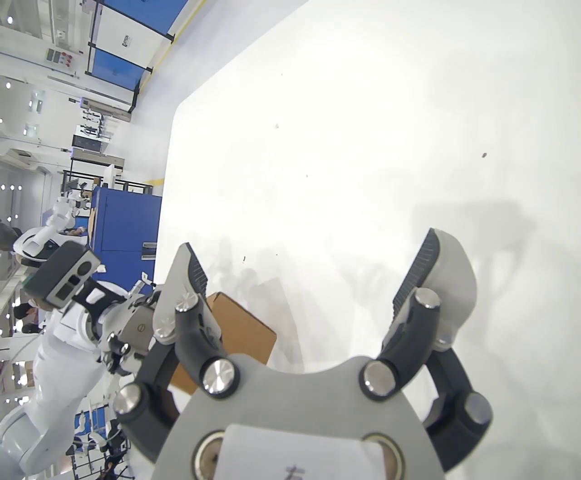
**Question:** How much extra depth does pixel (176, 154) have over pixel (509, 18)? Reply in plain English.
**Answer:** By about 47.7 cm.

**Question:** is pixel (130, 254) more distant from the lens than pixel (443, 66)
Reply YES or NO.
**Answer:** YES

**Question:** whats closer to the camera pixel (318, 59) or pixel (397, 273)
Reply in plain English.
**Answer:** Pixel (397, 273) is closest.

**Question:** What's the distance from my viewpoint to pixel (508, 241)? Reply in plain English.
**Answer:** Depth: 14.6 cm.

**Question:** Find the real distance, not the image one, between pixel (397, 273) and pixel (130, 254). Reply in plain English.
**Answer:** approx 142.1 cm

